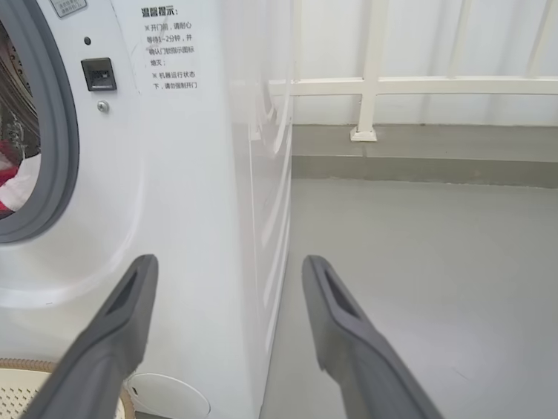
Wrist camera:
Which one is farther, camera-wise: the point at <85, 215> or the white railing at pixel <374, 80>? the white railing at pixel <374, 80>
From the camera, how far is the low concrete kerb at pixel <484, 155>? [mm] 961 mm
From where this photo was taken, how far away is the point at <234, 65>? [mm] 213 mm
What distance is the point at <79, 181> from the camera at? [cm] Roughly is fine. 28 cm
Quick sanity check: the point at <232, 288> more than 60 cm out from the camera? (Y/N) N
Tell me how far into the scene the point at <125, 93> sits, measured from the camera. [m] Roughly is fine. 0.23 m
